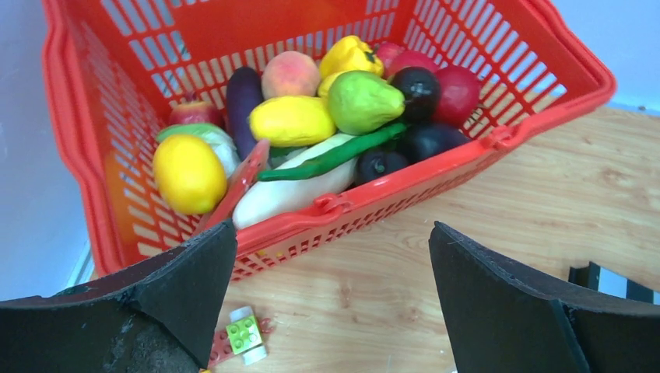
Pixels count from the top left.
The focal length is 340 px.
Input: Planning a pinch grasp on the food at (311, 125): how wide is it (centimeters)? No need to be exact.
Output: 6 cm.
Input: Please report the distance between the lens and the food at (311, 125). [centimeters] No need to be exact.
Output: 38 cm.
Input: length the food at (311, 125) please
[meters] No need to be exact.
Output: 0.09 m.
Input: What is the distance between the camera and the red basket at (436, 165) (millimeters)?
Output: 254 mm.
